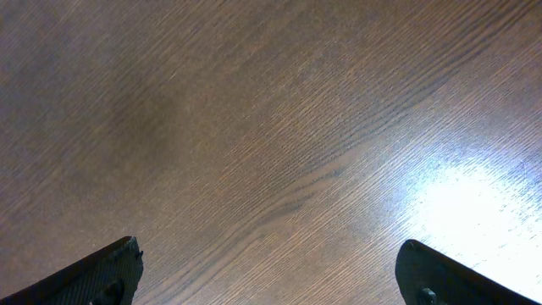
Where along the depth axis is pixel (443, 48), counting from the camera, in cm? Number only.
24
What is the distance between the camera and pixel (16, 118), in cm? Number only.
27
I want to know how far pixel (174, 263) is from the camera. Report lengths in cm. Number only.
27
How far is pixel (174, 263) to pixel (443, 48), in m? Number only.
0.32
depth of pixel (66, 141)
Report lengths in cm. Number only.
27
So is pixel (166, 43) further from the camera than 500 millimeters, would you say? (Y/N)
N
